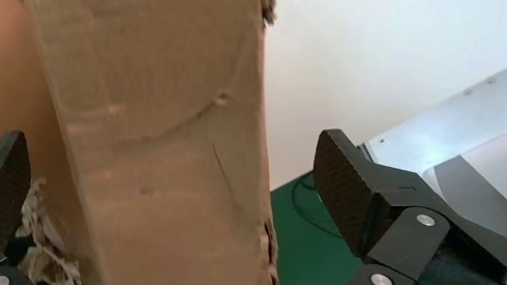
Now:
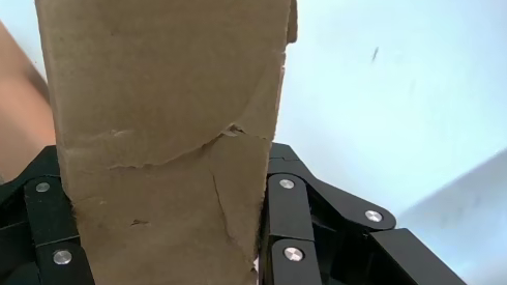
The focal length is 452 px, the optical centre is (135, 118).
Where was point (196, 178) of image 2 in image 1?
moved
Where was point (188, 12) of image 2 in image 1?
moved
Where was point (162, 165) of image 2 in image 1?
moved
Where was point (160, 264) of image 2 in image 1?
moved
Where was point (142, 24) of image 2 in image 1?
moved
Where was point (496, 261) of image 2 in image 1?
out of view
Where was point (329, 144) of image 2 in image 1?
[376, 0]
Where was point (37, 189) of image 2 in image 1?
on the gripper
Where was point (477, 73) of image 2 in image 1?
out of view
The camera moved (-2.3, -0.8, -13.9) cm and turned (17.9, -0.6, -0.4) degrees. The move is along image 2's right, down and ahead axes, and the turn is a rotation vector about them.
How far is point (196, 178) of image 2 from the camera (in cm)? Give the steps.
Same point in image 1: it moved, so can't triangulate
Estimated depth ≈ 11.4 cm
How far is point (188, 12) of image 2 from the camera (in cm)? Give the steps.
Same point in image 1: it moved, so can't triangulate
Estimated depth ≈ 9.7 cm
